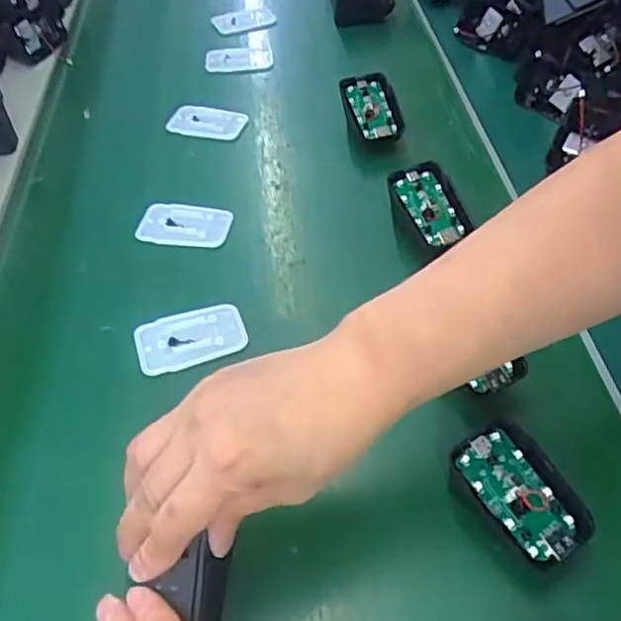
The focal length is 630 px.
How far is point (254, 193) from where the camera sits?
51.2cm

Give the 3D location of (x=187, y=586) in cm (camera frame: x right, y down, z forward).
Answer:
(-5.6, 12.6, 28.9)

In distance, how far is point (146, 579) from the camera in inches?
11.12

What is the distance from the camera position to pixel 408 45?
648mm

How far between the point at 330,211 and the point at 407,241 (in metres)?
0.08

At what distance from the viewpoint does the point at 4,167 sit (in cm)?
53.3

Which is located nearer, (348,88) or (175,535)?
(175,535)

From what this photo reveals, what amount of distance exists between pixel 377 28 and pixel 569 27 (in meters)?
0.21

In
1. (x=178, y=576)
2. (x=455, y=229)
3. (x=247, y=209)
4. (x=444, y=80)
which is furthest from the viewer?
(x=444, y=80)

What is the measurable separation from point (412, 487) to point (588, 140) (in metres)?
0.31

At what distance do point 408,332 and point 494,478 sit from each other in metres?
0.10

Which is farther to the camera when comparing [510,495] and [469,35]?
[469,35]

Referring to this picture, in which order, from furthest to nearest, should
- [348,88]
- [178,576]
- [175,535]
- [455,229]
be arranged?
[348,88] → [455,229] → [178,576] → [175,535]

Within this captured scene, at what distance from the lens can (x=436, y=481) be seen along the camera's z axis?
0.38m

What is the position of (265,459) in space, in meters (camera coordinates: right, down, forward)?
(-0.018, 0.059, 0.251)

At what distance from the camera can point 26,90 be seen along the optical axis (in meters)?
0.60

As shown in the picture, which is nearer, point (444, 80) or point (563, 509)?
point (563, 509)

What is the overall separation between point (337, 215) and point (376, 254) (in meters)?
0.06

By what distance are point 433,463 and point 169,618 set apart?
180mm

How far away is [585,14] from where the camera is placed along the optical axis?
0.58 metres

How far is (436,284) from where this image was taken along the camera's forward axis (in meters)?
0.27

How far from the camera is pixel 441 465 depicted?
15.02 inches

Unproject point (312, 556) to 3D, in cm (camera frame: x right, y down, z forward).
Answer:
(0.1, 14.5, 37.5)
